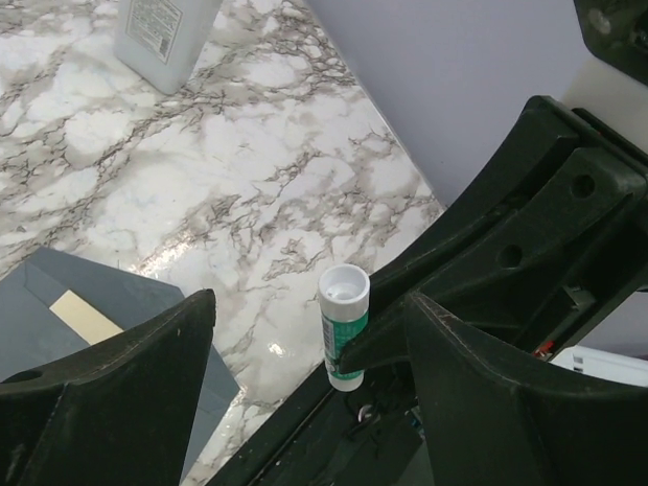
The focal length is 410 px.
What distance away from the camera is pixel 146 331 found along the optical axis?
10.2 centimetres

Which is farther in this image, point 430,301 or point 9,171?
point 9,171

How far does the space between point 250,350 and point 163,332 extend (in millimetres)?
331

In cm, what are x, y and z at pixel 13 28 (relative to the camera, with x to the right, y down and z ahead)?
(-29.8, -20.5, 39.4)

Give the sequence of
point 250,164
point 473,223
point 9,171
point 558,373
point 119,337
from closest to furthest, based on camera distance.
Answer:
1. point 558,373
2. point 119,337
3. point 473,223
4. point 9,171
5. point 250,164

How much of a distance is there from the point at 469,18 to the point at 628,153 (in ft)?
1.62

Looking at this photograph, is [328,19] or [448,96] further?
[328,19]

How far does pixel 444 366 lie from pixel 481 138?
1.914 feet

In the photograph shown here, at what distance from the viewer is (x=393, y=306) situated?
0.538 ft

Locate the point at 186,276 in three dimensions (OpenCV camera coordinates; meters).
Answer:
(-0.138, 0.033, 0.409)

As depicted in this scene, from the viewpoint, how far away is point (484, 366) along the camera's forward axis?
8.0cm

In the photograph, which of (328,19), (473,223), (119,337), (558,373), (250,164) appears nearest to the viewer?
(558,373)

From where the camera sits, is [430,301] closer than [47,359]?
Yes

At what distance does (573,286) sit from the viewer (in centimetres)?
15.9

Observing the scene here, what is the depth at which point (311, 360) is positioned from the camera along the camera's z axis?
1.491 ft

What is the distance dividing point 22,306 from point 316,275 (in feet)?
0.94

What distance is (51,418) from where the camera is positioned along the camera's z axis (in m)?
0.06

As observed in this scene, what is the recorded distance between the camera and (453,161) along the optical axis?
25.93 inches

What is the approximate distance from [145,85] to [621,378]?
0.57 metres

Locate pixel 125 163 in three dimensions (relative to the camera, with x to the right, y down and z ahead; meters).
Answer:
(-0.199, -0.080, 0.411)

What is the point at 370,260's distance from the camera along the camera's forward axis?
1.785 feet

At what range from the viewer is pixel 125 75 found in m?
0.44

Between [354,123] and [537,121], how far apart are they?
1.578ft
